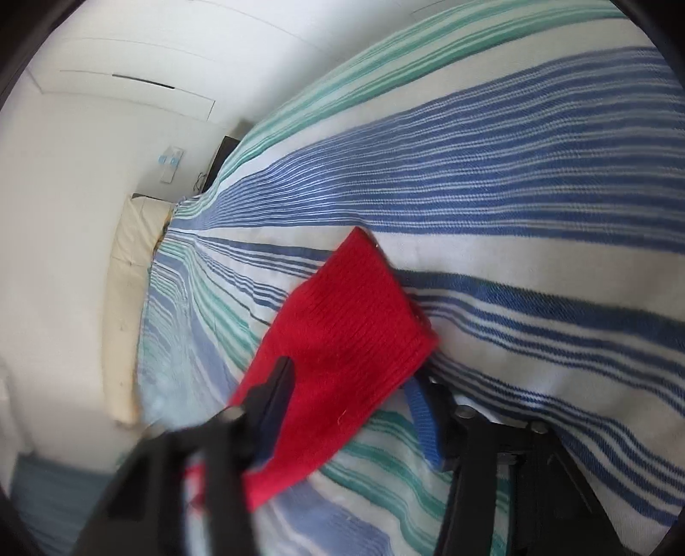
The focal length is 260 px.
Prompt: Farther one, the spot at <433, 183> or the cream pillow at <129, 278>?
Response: The cream pillow at <129, 278>.

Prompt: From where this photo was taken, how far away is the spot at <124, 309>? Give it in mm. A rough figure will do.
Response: 1222 millimetres.

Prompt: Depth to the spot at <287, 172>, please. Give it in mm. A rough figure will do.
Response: 170 millimetres.

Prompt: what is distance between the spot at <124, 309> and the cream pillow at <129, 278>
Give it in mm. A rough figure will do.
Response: 195 millimetres.

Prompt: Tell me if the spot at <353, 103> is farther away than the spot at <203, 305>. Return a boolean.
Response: False

